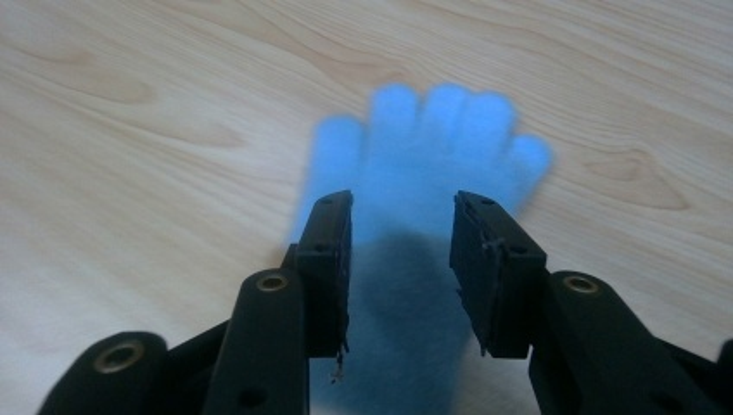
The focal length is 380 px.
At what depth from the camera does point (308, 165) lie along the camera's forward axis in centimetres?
14.5

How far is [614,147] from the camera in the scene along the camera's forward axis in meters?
0.149

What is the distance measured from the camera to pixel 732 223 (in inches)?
5.33

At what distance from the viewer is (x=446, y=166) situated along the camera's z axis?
13.8 centimetres

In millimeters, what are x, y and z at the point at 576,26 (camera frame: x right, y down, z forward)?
(101, -86, 179)

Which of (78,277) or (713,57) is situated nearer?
(78,277)

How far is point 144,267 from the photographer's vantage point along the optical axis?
12.9cm

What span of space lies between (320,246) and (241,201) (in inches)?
2.83

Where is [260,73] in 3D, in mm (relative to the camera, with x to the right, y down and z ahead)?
(-47, -59, 166)

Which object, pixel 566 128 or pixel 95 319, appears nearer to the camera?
pixel 95 319

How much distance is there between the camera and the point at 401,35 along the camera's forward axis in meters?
0.176

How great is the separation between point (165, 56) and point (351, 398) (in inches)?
6.49

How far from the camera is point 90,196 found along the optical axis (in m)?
0.141

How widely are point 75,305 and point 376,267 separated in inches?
3.97

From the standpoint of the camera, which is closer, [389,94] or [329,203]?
[329,203]

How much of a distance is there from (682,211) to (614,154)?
1.21 inches

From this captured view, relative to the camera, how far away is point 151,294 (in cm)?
12.5

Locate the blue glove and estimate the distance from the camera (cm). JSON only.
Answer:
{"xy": [424, 173], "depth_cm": 13.8}
